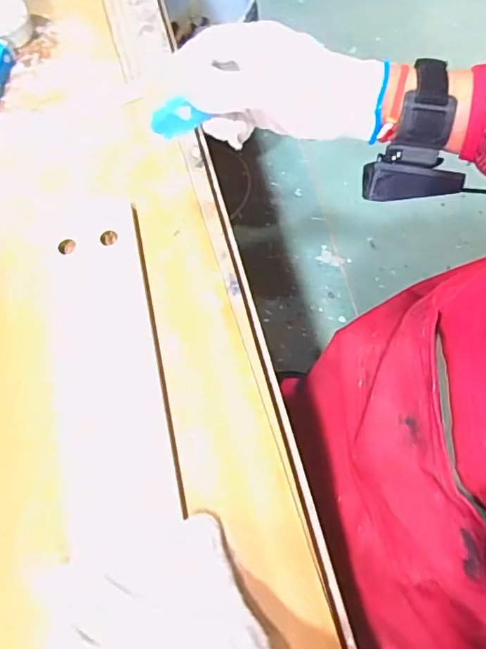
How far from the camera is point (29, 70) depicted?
45.3 cm

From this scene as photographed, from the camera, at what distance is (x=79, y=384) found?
375 millimetres

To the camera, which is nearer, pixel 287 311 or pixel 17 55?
pixel 17 55

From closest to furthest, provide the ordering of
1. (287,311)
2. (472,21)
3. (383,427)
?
1. (383,427)
2. (287,311)
3. (472,21)

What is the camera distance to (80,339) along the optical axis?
1.253 feet

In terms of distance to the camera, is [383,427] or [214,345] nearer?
[214,345]

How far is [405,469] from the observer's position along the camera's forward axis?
1.355ft

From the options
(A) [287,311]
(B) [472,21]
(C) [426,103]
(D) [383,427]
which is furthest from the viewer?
(B) [472,21]

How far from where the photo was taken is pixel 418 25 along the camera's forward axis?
149.3 cm

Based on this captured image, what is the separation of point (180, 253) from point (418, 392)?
216 mm

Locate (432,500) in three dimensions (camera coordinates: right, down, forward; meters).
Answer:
(0.143, 0.132, 0.390)

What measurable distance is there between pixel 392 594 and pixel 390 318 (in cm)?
23.2

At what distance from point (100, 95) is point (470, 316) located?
362 millimetres

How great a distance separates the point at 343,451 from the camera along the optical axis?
20.32 inches

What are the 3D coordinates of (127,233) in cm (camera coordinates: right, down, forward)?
(-9.0, -7.2, 39.8)

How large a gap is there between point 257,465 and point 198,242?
17.3 centimetres

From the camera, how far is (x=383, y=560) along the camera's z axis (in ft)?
1.467

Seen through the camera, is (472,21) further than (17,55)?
Yes

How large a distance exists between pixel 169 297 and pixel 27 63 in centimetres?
27.0

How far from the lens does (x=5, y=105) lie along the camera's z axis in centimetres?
44.5

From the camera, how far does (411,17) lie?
149.5 cm

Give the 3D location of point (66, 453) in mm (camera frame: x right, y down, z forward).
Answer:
(-119, 86, 361)

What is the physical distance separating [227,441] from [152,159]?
237 millimetres
